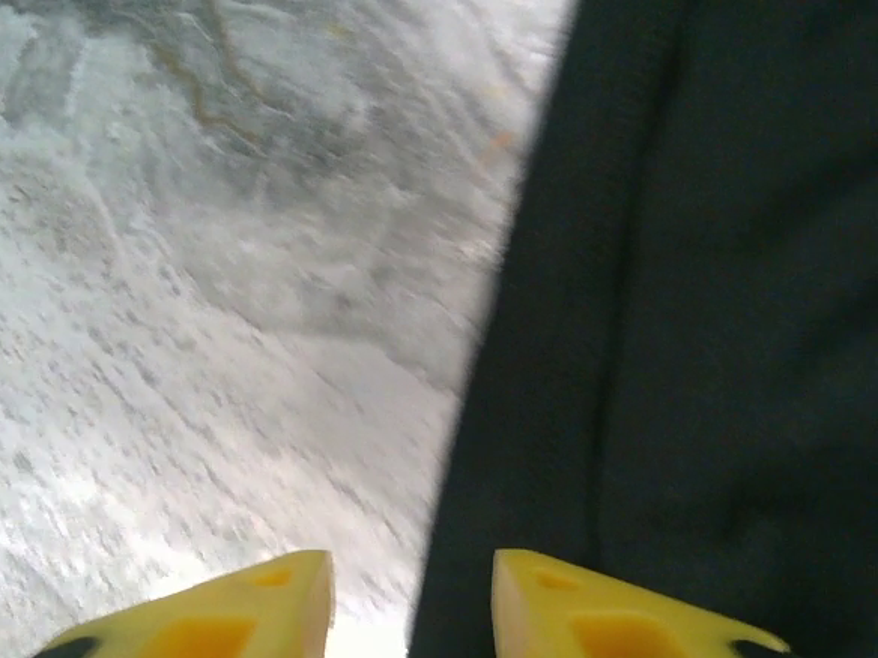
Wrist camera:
the depth at the t-shirt at (699, 302)?
128 millimeters

What's the sideways correction so the jaws line up with the t-shirt at (699, 302)?
right 62 millimeters

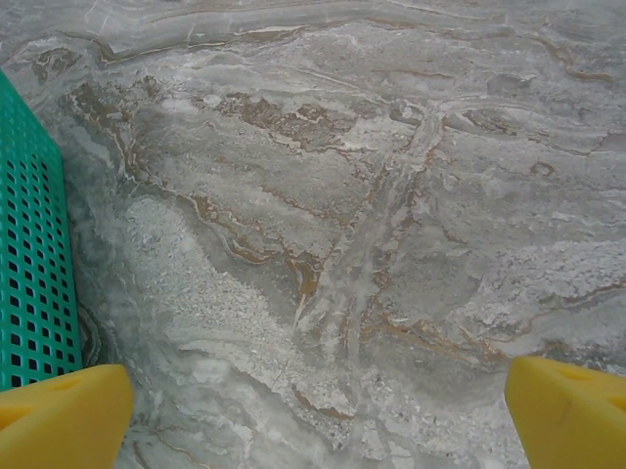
the depth at the teal basket at (29, 244)?
233 millimeters

What's the sideways correction so the jaws line up with the teal basket at (29, 244)?
left 176 millimeters

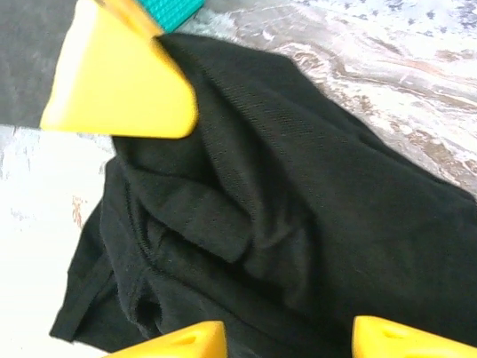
the depth at the crumpled shirt at (311, 221)?
121 millimeters

What's the sideways correction so the jaws line up with the crumpled shirt at (311, 221)?
right 8 millimeters

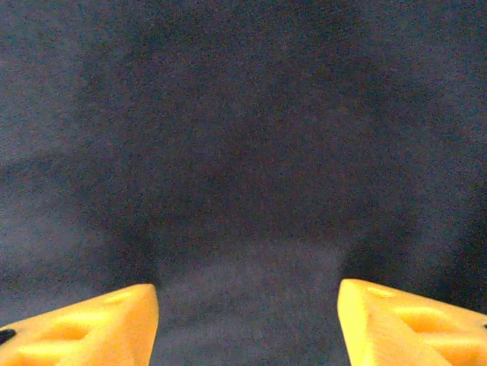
the depth at the t-shirt at (243, 137)?
85 millimeters

